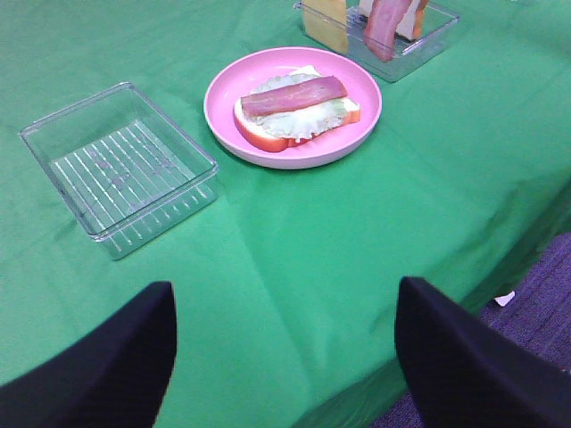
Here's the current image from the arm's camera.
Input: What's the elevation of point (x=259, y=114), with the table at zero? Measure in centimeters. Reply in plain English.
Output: Point (x=259, y=114) is 2.9 cm above the table.
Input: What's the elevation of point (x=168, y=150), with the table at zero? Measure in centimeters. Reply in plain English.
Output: Point (x=168, y=150) is 0.0 cm above the table.
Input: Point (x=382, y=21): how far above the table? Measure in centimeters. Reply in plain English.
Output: Measured up from the table, point (x=382, y=21) is at 6.8 cm.
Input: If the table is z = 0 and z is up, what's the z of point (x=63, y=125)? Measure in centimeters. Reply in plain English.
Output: Point (x=63, y=125) is 3.2 cm above the table.
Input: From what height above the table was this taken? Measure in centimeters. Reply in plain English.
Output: The lens's height over the table is 35.7 cm.
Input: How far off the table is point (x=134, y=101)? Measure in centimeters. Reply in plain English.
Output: Relative to the table, the height of point (x=134, y=101) is 3.1 cm.
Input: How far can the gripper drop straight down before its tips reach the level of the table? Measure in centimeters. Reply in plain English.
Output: To bring its tips level with the table, the hand must descend 24.5 cm.
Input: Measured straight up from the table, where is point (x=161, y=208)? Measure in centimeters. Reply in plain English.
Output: Point (x=161, y=208) is 3.5 cm above the table.
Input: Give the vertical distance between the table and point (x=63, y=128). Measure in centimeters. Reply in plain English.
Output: Point (x=63, y=128) is 2.9 cm above the table.
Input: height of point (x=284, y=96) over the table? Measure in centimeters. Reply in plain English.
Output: Measured up from the table, point (x=284, y=96) is at 3.3 cm.
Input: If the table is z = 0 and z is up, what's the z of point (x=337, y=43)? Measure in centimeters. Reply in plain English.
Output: Point (x=337, y=43) is 1.7 cm above the table.
